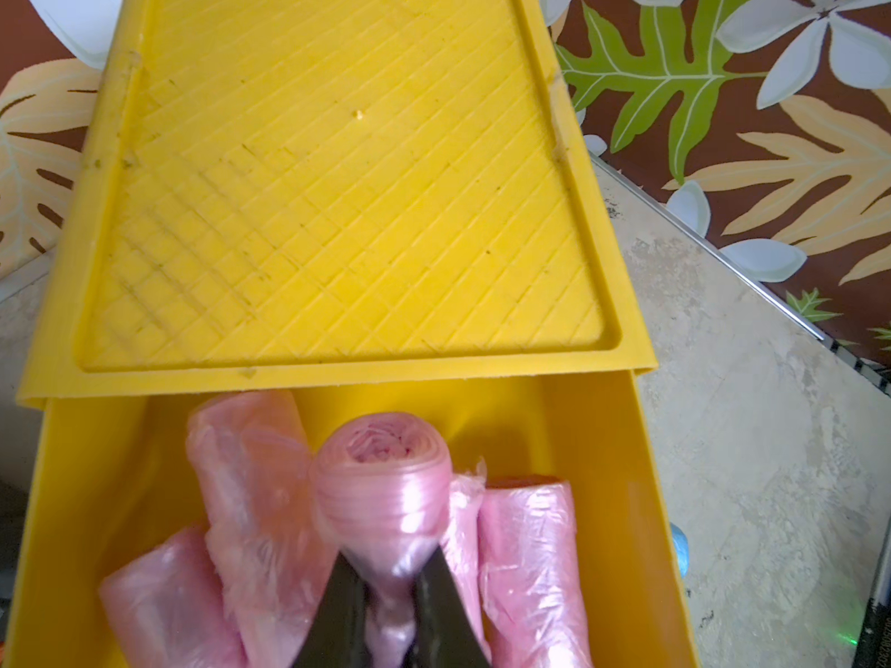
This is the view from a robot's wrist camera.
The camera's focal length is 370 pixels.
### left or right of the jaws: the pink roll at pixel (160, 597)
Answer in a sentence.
To center on the pink roll at pixel (160, 597), the arm must translate left.

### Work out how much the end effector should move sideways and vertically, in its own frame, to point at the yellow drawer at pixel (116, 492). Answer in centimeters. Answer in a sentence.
To line the gripper up with the yellow drawer at pixel (116, 492) in its own frame, it should move 9.8 cm left and 2.1 cm down.

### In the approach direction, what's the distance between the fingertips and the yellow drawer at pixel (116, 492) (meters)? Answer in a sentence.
The remaining forward travel before the fingers are even with the yellow drawer at pixel (116, 492) is 0.032 m.

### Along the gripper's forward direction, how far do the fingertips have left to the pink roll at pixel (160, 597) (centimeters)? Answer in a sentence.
The pink roll at pixel (160, 597) lies ahead of the gripper tips, along the gripper axis, by 0.6 cm.

